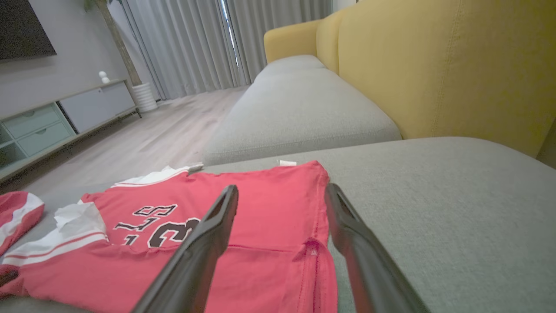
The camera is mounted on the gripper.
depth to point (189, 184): 35 cm
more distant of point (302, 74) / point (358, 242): point (302, 74)
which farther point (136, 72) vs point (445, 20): point (136, 72)
